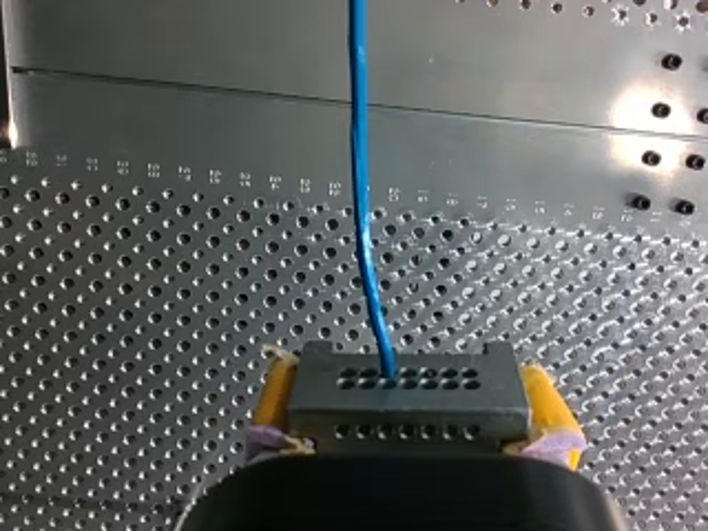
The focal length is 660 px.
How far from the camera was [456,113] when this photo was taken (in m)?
0.435

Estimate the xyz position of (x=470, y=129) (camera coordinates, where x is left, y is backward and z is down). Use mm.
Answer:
(-76, -434, -89)

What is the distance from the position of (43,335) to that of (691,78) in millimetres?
476

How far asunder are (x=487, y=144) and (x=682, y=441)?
0.272 meters

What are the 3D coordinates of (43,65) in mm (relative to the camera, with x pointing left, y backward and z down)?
(195, -441, -126)

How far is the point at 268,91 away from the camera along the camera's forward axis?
0.436m

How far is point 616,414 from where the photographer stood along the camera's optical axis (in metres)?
0.486

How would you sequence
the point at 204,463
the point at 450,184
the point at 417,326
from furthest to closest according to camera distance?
the point at 204,463 > the point at 417,326 > the point at 450,184

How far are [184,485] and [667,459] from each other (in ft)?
1.223

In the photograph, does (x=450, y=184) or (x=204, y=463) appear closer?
(x=450, y=184)

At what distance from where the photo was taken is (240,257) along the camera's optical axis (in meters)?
0.468

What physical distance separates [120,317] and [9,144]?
0.434 feet

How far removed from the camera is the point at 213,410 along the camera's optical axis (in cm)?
50.3

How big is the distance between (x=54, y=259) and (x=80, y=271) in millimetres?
18

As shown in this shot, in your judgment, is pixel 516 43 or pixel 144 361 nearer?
pixel 516 43

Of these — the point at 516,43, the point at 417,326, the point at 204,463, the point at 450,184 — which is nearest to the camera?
the point at 516,43

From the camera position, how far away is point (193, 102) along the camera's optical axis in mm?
441

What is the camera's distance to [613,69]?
16.45 inches

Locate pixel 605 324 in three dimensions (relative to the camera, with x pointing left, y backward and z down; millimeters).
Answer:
(-180, -466, 42)

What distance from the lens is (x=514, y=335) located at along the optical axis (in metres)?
0.473

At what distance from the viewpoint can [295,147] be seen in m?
0.445

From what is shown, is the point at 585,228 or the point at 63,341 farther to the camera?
the point at 63,341

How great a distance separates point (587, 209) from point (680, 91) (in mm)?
93
